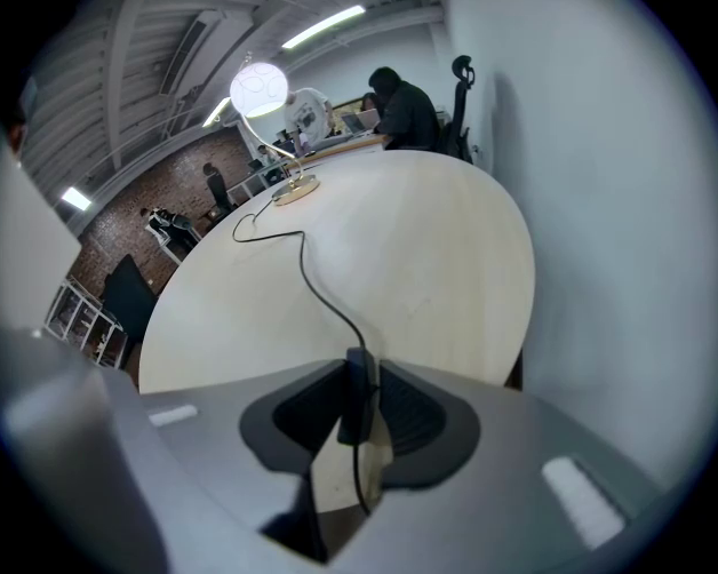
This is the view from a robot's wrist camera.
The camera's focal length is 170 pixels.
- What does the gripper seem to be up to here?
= Operating the switch on a lamp cord
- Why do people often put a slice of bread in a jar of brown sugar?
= The bread's moisture helps keep the sugar soft instead of clumping.
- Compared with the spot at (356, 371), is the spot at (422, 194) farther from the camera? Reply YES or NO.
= YES
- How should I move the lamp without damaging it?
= Lift it by its base or stem, and keep the cord slack so it doesn't get tugged.
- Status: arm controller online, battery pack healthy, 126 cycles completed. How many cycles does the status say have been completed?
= The status says 126 cycles have been completed.
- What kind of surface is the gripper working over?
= A pale, rounded tabletop
